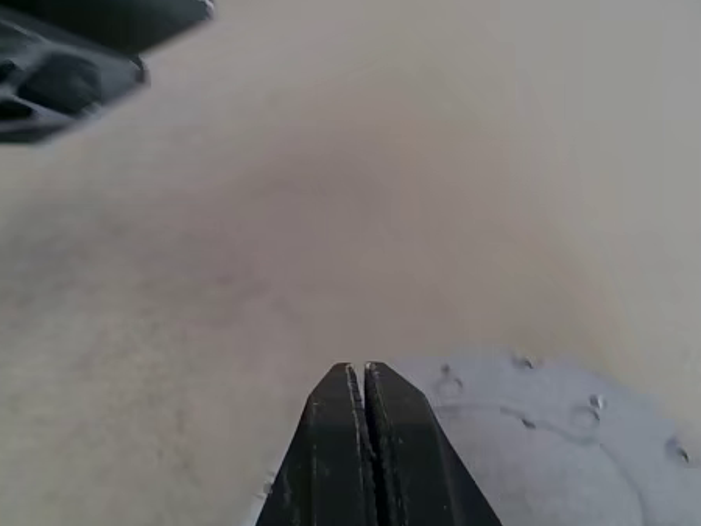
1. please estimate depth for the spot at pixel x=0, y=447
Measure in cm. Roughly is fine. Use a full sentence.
From where the picture was taken, the spot at pixel x=0, y=447 is about 19 centimetres away.
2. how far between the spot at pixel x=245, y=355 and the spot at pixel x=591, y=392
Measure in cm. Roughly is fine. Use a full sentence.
Measured in 3D, the distance from the spot at pixel x=245, y=355 to the spot at pixel x=591, y=392 is 11 centimetres.
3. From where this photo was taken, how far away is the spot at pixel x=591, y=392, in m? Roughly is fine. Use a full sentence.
The spot at pixel x=591, y=392 appears at a camera distance of 0.11 metres.
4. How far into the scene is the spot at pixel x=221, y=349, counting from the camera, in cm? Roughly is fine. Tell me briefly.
The depth of the spot at pixel x=221, y=349 is 20 centimetres.
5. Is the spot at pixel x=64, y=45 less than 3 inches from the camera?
No
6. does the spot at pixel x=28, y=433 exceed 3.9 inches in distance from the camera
Yes
